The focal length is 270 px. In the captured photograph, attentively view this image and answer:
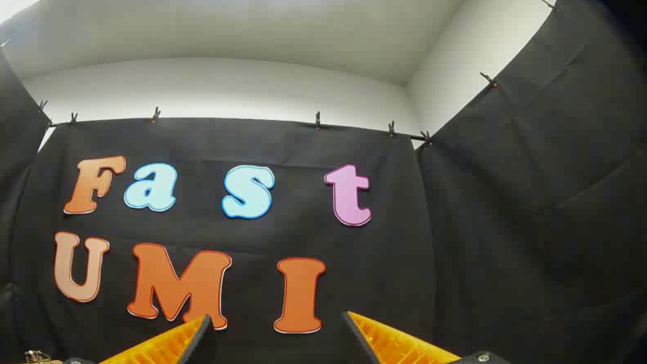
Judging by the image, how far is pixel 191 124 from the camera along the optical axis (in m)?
0.756

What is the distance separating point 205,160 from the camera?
2.319 ft

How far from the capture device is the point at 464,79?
1.223 metres

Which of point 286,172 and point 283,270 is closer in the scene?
point 283,270

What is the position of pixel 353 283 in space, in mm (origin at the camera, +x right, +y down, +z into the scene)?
(87, 298, 644)

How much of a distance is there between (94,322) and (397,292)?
87.1 centimetres

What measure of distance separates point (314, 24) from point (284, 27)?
190 millimetres

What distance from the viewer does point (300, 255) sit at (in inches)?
25.35

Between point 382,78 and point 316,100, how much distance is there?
626 millimetres

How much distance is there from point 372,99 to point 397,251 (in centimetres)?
131.1

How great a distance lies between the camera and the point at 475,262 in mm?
590

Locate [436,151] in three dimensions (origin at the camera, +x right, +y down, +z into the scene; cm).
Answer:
(38.2, -11.9, 82.3)

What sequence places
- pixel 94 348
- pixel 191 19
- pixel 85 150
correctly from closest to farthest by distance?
pixel 94 348, pixel 85 150, pixel 191 19

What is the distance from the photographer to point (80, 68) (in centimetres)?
130.1

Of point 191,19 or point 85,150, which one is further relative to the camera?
point 191,19

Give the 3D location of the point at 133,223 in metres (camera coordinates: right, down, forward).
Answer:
(-0.518, 0.125, 0.576)

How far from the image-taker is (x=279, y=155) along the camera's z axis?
29.76 inches

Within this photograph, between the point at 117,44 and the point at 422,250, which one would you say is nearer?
the point at 422,250

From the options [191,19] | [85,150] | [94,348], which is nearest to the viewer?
[94,348]

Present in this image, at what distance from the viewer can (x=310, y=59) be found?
1667 mm

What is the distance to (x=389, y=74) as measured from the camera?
5.762 feet

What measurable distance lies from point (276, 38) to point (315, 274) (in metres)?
1.627

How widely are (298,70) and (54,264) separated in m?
1.832
